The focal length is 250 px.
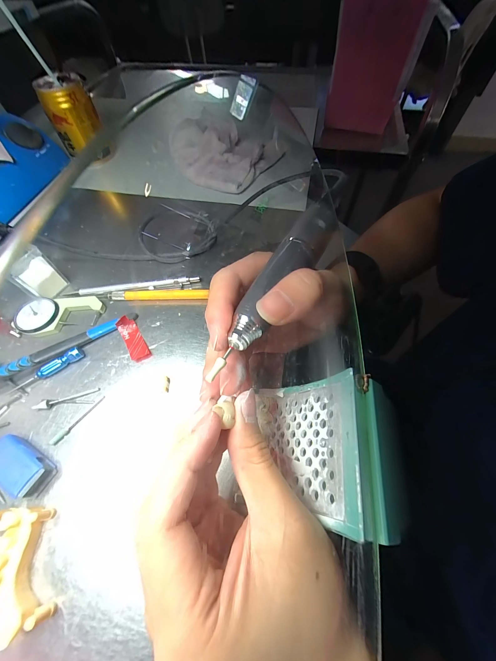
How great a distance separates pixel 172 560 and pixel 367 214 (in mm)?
727

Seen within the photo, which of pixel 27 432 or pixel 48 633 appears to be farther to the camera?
pixel 27 432

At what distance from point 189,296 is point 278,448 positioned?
16.1cm

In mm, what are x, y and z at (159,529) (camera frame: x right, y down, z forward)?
(-31, 69, 86)

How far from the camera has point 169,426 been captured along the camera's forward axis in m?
0.19

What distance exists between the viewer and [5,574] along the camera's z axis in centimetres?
14.0

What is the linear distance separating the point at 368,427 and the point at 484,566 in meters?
0.20

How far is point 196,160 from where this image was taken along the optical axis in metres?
0.32

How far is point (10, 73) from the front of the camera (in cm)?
32.3

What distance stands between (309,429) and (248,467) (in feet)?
0.16

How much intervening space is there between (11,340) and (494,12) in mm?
2736

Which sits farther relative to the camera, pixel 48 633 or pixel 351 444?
pixel 48 633

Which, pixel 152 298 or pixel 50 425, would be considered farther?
pixel 152 298

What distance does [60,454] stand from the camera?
0.18 meters

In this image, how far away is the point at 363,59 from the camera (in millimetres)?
489

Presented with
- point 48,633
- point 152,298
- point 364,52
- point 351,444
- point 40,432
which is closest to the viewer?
point 351,444

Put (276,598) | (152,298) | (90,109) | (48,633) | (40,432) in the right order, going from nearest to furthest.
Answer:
(276,598), (48,633), (40,432), (152,298), (90,109)

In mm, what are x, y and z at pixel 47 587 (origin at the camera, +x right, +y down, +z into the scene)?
(-119, 152, 147)

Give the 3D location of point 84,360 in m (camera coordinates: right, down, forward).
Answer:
(-0.145, 0.027, 0.220)

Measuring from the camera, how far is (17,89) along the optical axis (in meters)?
0.34

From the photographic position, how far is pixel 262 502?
10.8 centimetres

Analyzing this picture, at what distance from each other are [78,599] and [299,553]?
145 millimetres

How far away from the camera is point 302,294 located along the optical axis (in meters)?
0.12
